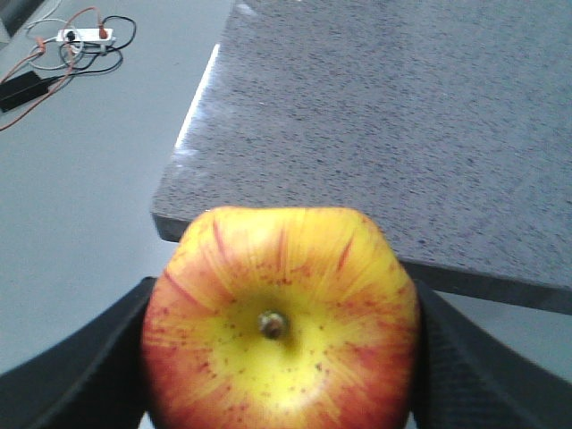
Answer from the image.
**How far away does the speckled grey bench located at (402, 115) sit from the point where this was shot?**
about 16.8 inches

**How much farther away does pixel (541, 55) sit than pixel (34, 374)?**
about 16.8 inches

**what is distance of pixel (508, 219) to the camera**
about 14.2 inches

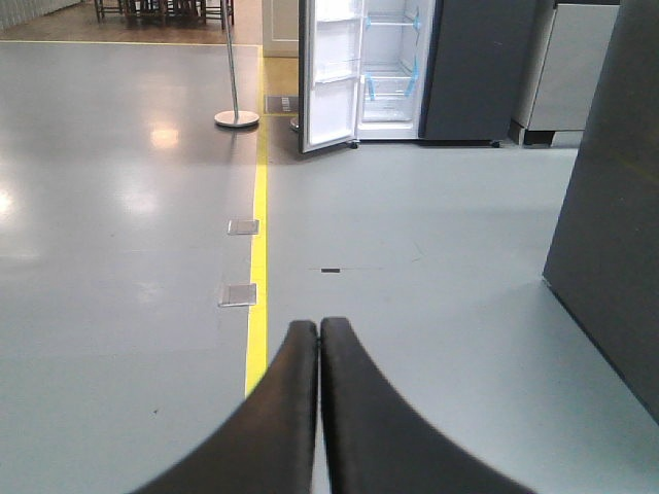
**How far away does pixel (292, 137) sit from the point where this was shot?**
about 113.0 inches

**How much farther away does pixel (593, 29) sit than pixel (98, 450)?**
about 57.5 inches

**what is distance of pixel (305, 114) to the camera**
about 95.4 inches

